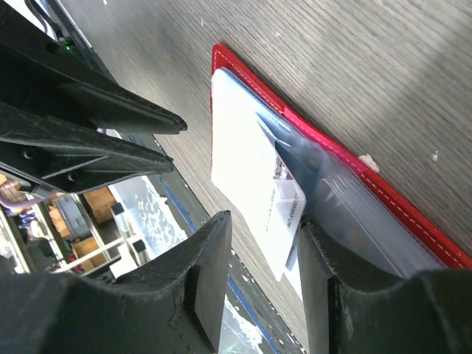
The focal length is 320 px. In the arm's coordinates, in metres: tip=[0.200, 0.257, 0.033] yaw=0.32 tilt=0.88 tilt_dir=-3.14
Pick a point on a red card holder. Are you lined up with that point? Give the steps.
Red card holder: at (415, 221)
Spot straight below the gripper: (279, 210)
Error right in the picture ~ 0.057 m
Error up in the picture ~ 0.024 m, ignoring height (the point only appears below the landing spot because of the viewpoint)
Picture right, in the arm's axes = (cos(yaw), sin(yaw)) = (cos(0.32), sin(0.32)) = (0.949, 0.315)
Picture up, in the arm's axes = (-sin(yaw), cos(yaw)) = (-0.315, 0.949)
Move = error right * picture right + error up * picture up = 0.057 * (0.949, 0.315) + 0.024 * (-0.315, 0.949) = (0.047, 0.041) m
Target = tip + move = (0.200, 0.257) + (0.047, 0.041) = (0.247, 0.298) m
Distance to move = sqrt(0.047**2 + 0.041**2) = 0.062 m
Lined up (within 0.02 m)? 0.062 >= 0.02, so no
